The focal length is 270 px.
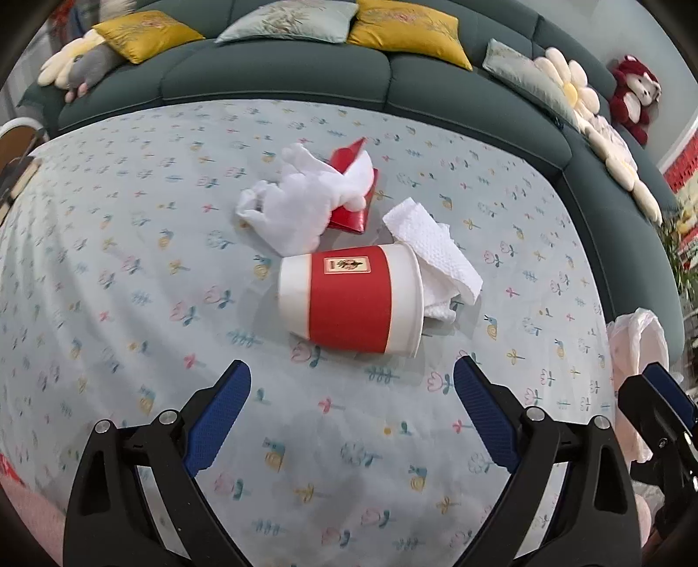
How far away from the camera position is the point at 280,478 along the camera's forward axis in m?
0.13

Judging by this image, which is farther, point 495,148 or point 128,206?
point 495,148

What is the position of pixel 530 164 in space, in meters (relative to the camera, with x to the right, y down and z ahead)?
(0.616, -0.407, 0.700)

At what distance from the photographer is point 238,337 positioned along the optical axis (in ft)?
0.56

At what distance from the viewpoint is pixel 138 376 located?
14.1 cm

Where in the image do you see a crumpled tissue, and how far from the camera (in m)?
(297, 210), 0.183 m

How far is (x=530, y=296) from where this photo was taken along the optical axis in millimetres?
227

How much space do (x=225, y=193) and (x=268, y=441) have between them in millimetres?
210

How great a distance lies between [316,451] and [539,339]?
218 mm

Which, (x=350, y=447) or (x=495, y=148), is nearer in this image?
(x=350, y=447)

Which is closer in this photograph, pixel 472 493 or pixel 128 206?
pixel 472 493

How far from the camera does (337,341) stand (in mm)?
163

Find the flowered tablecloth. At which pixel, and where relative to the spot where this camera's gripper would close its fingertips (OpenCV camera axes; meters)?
(131, 305), offset (-0.174, -0.017, 0.031)

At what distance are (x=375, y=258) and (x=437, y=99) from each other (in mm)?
685

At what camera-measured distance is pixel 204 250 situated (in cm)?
19.4

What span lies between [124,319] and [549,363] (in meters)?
0.38

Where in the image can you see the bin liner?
(637, 345)

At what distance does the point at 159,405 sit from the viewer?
136 millimetres

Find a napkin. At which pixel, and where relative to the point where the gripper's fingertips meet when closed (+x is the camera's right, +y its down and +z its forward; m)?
(436,257), offset (0.064, -0.054, 0.059)

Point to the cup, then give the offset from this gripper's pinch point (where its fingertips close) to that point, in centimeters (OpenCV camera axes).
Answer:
(354, 299), offset (0.2, -2.6, 2.5)

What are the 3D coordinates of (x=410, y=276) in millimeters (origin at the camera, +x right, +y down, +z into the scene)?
(37, -4, 163)

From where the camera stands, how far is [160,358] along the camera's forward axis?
5.95 inches

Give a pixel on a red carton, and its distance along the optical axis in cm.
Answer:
[354,220], 22.2 cm
